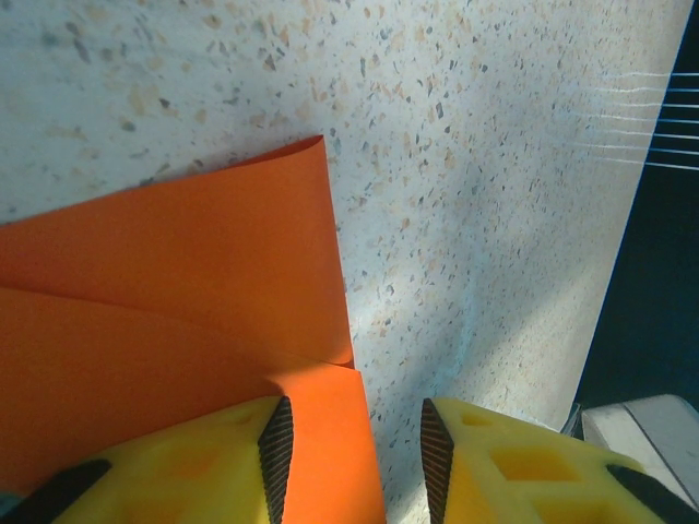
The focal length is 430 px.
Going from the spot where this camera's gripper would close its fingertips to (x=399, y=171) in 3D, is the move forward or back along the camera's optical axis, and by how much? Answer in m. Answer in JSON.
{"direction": "forward", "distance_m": 0.018}

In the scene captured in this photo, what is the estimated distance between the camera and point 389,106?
100mm

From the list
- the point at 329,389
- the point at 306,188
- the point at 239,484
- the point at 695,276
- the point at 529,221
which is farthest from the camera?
the point at 695,276

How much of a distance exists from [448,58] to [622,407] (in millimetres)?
101

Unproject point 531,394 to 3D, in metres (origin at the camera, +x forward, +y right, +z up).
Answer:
(0.331, 0.143, -0.105)

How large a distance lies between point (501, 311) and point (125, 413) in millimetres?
184

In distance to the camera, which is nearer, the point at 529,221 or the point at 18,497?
the point at 18,497

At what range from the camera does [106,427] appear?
0.066m

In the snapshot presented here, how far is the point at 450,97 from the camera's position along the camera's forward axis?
0.121 metres

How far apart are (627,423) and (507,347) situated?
5.49 inches

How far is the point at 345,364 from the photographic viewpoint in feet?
0.369

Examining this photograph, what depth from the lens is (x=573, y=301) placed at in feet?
1.213

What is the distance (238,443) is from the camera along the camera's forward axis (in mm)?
69

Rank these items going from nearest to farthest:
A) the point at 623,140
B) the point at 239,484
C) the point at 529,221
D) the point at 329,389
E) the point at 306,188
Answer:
the point at 239,484 → the point at 306,188 → the point at 329,389 → the point at 529,221 → the point at 623,140

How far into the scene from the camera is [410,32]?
0.325ft

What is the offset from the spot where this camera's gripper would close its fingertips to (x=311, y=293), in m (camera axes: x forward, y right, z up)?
(0.001, -0.010, 0.027)

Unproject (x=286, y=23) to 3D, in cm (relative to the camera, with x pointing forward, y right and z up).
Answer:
(7.3, -1.1, 4.1)

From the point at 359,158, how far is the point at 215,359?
5.3 centimetres

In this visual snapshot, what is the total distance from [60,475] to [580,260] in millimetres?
363

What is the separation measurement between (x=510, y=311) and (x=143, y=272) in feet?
0.655

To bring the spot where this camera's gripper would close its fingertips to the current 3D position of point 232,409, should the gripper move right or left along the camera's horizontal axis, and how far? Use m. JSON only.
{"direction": "left", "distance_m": 0.024}

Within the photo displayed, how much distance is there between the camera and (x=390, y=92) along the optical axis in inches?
3.92

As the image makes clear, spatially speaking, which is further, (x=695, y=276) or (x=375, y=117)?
(x=695, y=276)

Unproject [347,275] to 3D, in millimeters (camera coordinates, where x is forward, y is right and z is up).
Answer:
(106, 0, -4)

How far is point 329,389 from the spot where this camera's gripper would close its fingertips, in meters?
0.017

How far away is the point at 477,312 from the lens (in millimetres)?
185
